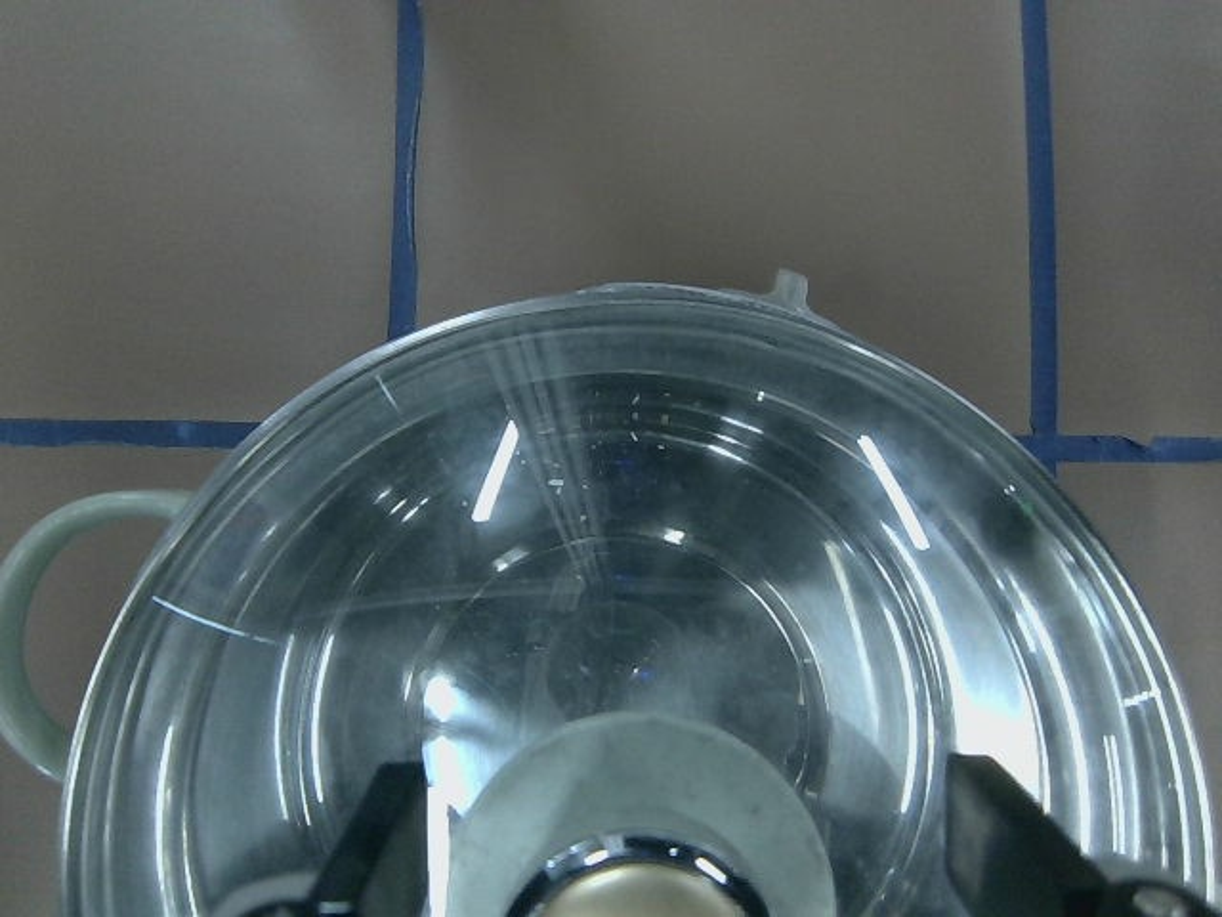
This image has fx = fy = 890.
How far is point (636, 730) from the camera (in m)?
0.16
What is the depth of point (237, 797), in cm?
21.7
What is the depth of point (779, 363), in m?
0.21
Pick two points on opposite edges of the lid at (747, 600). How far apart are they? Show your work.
True size ≈ 21.7 cm
Edge pixels: (131, 599), (1135, 601)
Apparent size = √((1135 - 131)² + (601 - 599)²) = 1004 px
